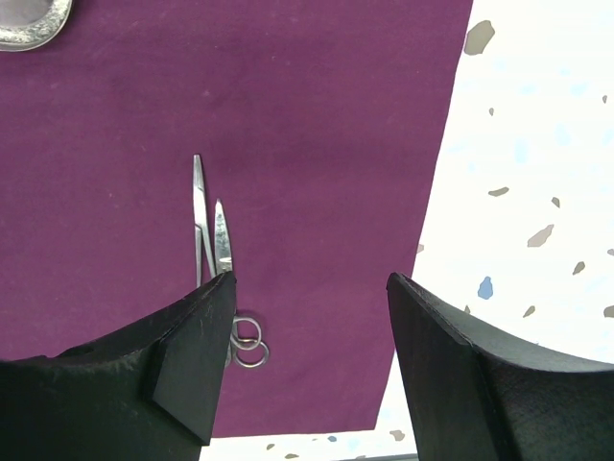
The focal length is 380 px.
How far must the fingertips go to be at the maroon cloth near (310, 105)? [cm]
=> 10.8
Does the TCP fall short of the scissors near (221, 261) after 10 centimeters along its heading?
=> no
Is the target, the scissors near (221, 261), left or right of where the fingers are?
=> left
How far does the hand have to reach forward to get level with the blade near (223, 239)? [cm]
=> 6.9
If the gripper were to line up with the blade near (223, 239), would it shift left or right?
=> left
